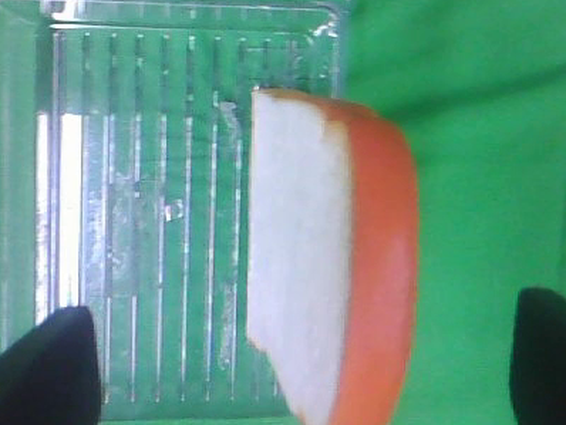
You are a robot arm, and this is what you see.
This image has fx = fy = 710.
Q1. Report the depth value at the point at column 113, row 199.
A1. 31.3 cm.

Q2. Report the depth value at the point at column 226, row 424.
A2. 33.4 cm.

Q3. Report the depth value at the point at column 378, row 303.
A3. 18.6 cm.

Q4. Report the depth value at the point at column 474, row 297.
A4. 33.3 cm.

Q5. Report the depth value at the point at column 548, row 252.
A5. 33.3 cm.

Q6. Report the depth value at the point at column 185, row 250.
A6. 31.9 cm.

